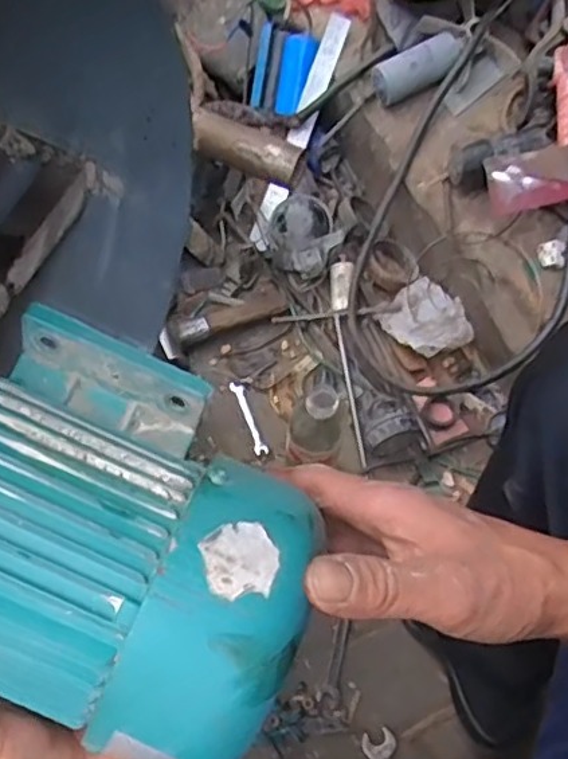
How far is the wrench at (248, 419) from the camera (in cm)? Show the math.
Edges: (233, 381), (265, 459)
Real span parallel to the image plane ≈ 11.3 cm
Span in the image = √((265 − 233)² + (459 − 381)²) = 84 px
Focal length ≈ 750 px
Distance = focal length × real span ÷ span in the image = 750 × 11.3 ÷ 84 = 100.9 cm
